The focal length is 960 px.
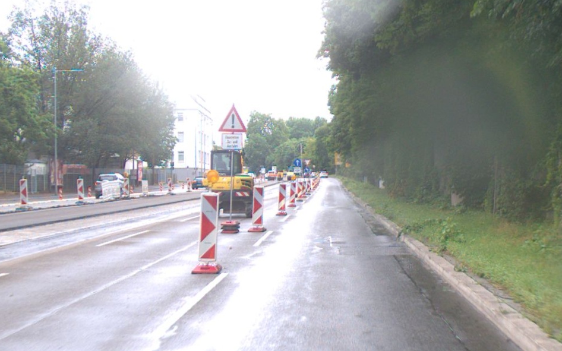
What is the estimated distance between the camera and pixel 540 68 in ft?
62.0

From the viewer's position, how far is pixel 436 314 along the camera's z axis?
433 inches

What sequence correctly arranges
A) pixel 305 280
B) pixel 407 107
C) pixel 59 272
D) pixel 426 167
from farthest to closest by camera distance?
1. pixel 407 107
2. pixel 426 167
3. pixel 59 272
4. pixel 305 280

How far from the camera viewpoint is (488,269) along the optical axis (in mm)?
13709

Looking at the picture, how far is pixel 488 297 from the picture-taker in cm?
1144

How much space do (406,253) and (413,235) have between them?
384 centimetres

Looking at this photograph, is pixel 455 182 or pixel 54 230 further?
pixel 455 182

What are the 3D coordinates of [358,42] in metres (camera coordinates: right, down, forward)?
(3.28, -5.35, 40.36)

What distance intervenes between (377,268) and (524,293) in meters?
5.85

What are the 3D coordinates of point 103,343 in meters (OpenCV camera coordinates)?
(-1.67, 1.51, 9.21)

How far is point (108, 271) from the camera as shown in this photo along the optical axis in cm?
1643

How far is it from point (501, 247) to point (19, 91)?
67197 millimetres

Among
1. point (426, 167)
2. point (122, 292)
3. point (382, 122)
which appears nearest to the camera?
point (122, 292)

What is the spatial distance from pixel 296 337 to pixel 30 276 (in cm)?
733

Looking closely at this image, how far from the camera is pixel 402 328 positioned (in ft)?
32.8

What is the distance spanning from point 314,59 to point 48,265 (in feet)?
94.1

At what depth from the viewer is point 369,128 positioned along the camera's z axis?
70.4m

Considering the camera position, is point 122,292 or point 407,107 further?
point 407,107

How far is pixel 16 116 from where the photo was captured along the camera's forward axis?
77253mm

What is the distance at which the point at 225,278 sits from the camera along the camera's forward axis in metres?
15.1

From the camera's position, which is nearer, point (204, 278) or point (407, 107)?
point (204, 278)

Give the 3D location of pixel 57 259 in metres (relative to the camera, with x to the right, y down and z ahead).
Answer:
(-4.25, 1.52, 18.74)

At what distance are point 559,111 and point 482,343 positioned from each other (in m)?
11.0
